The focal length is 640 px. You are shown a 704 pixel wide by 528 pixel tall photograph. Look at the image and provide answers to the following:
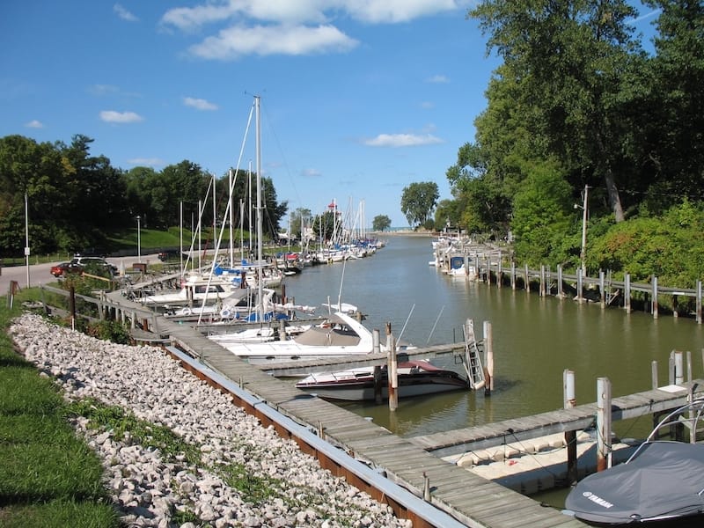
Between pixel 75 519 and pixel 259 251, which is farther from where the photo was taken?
pixel 259 251

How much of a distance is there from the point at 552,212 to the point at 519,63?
13162 millimetres

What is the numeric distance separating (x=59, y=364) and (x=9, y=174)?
67067mm

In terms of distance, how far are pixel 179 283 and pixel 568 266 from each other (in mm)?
28521

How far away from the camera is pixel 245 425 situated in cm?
1369

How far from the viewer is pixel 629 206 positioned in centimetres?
4878

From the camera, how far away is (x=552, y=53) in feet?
136

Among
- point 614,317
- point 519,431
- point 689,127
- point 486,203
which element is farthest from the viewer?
point 486,203

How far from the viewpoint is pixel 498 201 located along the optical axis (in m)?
73.0

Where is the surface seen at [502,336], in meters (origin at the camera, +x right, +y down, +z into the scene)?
(7.57, 3.66, 32.19)

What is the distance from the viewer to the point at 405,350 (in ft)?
70.6

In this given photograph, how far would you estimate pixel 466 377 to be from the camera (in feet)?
73.7

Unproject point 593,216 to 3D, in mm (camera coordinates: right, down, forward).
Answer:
(18218, -3551, 48125)

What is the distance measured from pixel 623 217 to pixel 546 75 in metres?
11.5

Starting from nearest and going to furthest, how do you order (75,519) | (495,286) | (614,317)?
(75,519) → (614,317) → (495,286)

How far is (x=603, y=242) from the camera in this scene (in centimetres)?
4212

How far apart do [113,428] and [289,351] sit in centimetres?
1214

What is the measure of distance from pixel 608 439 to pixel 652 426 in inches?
191

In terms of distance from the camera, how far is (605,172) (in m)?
44.9

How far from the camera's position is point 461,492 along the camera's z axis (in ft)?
32.1

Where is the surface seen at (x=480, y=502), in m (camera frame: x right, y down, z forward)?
(1.90, 3.53, 9.42)

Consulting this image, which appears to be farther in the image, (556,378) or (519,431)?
(556,378)

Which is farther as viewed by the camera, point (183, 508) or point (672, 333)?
point (672, 333)
